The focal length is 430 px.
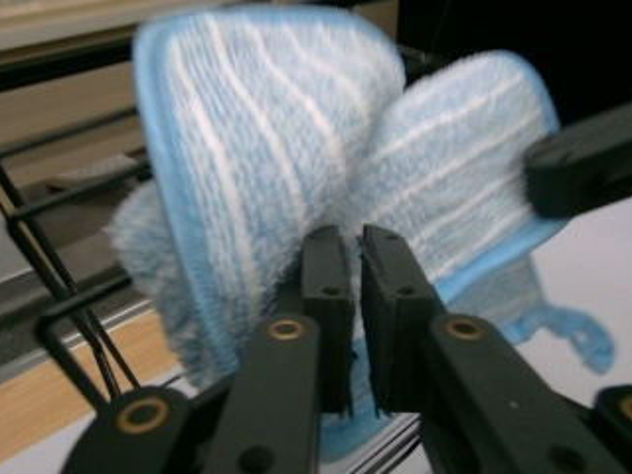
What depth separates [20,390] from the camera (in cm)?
39.4

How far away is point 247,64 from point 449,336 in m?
0.092

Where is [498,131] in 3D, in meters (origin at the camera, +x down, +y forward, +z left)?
(-0.037, 0.152, -0.064)

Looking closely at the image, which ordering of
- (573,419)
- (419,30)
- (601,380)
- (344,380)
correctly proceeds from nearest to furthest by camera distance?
(573,419) → (344,380) → (601,380) → (419,30)

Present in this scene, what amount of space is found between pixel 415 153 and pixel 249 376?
106 mm

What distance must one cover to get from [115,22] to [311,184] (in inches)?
47.73

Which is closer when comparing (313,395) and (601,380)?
(313,395)

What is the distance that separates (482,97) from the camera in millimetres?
152

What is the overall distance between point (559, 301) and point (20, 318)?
4.518ft

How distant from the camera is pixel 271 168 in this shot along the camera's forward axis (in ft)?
0.377

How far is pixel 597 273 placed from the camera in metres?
0.460

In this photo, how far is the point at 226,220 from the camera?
0.111m

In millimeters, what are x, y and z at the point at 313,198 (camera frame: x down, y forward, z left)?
(-10, 115, 1)

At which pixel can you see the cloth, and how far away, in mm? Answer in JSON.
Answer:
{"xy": [283, 149], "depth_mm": 116}

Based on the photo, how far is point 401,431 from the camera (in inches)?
13.32

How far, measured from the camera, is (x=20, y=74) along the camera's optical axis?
2.552 feet

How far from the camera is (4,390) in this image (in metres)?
0.394

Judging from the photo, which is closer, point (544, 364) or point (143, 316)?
point (544, 364)
